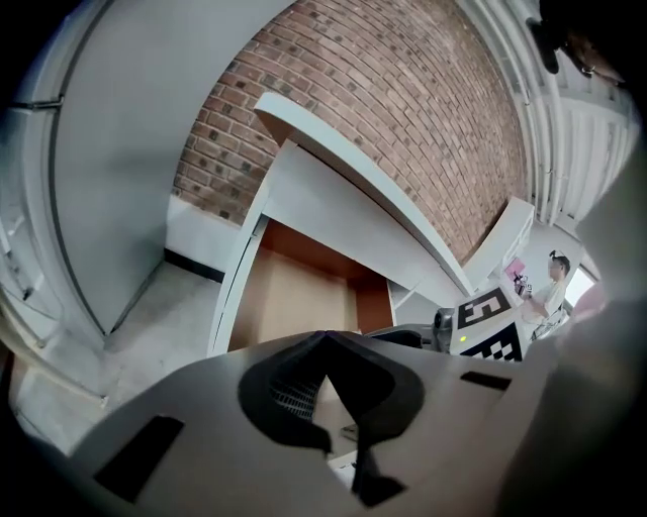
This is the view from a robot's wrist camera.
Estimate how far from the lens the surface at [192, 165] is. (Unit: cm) 46.6 centimetres
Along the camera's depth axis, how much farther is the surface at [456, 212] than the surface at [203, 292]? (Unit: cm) 23.5 centimetres
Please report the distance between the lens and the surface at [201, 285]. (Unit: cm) 65.9 centimetres
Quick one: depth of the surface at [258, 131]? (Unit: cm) 46.8 centimetres
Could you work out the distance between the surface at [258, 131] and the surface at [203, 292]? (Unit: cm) 76.4 centimetres
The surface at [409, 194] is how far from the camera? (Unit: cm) 74.5 centimetres
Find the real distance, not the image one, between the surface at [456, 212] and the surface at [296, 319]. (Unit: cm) 127.9 centimetres
